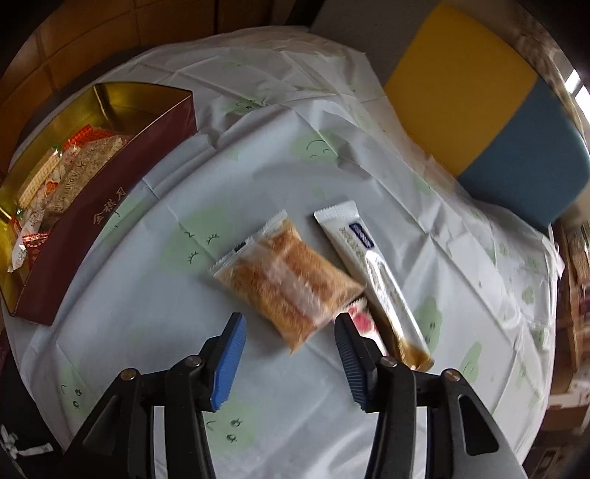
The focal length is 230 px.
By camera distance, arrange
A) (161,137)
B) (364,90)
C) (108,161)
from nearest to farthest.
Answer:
(108,161)
(161,137)
(364,90)

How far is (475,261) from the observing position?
218 millimetres

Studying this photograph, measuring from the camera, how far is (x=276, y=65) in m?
0.30

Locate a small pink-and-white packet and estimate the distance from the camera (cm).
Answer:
(363, 319), 15.5 cm

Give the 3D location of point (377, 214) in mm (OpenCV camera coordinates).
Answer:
(86, -41, 207)

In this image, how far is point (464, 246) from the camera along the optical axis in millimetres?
221

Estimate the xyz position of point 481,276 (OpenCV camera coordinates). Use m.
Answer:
(0.246, 0.025, 0.213)

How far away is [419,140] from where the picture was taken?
22.74 inches

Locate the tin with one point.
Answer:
[74,228]

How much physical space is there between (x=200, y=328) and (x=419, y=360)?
0.600 feet

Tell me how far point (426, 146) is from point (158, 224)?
30.14 inches

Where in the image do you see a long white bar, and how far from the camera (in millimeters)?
[376,280], 173 millimeters

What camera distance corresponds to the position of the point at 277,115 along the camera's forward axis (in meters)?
0.20

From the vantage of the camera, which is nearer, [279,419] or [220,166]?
[279,419]

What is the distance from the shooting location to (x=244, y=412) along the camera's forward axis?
0.14m

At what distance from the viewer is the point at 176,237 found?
6.56 inches

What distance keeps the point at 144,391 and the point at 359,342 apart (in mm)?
84

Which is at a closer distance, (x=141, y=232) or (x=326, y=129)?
(x=141, y=232)

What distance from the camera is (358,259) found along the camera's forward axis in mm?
177

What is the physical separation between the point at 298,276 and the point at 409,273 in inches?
4.55
